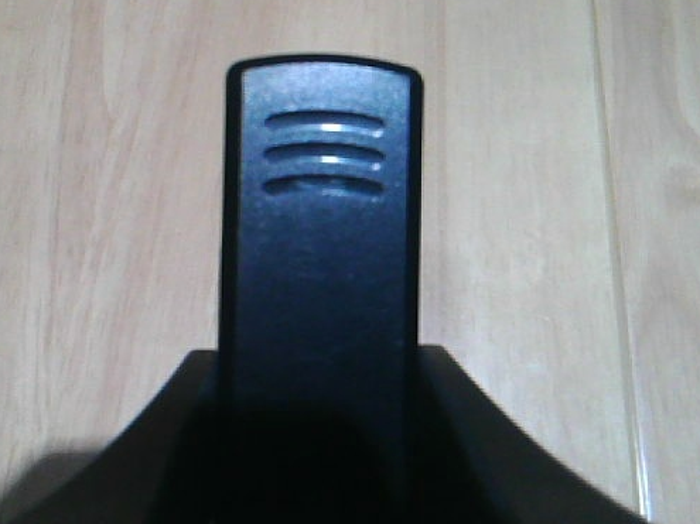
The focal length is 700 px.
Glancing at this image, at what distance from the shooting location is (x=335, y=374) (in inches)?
3.88

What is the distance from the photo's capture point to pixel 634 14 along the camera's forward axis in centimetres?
22.2

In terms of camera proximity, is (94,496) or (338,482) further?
(338,482)

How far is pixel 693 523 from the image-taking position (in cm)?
17.5

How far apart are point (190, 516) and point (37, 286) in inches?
5.32

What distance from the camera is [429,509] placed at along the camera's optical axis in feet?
0.240

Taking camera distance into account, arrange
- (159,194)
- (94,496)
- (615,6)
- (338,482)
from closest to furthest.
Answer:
1. (94,496)
2. (338,482)
3. (159,194)
4. (615,6)

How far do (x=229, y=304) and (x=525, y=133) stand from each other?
0.135 metres

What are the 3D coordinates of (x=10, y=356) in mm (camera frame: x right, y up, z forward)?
(-88, -25, 180)

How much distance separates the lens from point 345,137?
102 millimetres

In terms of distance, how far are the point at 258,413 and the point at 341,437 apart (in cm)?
1.2

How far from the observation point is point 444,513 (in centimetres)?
7.2

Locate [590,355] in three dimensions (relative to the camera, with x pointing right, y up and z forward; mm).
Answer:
(62, -24, 186)

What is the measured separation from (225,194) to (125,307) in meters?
0.095

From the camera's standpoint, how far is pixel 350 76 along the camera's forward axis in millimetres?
103

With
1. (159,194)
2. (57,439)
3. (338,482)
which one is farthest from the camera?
(159,194)

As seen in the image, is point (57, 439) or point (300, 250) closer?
point (300, 250)

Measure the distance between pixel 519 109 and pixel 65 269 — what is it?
138 mm

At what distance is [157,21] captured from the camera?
213 mm

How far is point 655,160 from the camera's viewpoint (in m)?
0.206

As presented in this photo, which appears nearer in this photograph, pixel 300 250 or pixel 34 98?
pixel 300 250

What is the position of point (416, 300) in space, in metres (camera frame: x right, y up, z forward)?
(0.010, -0.006, 0.103)
